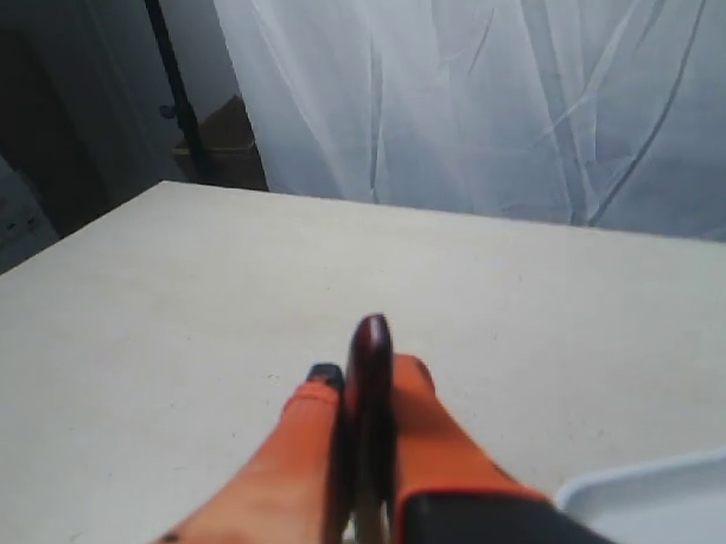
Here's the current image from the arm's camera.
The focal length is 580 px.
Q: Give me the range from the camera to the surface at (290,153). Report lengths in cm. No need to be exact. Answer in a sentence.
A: The distance from the camera to the surface at (290,153) is 81 centimeters.
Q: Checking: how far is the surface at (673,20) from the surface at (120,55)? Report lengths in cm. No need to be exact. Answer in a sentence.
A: Taking depth into account, the surface at (673,20) and the surface at (120,55) are 115 centimeters apart.
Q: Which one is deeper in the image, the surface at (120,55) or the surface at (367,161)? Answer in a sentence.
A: Of the surface at (367,161) and the surface at (120,55), the camera is farther from the surface at (120,55).
